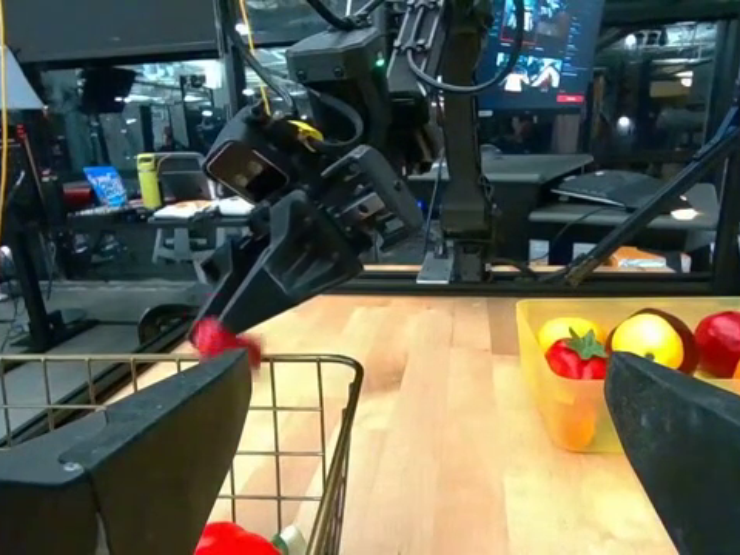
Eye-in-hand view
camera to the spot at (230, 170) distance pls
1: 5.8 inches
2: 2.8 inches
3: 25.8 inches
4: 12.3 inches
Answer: 4
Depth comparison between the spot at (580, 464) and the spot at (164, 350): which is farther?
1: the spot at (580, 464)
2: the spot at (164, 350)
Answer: 2
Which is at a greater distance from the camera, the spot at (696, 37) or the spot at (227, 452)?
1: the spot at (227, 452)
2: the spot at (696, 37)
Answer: 2
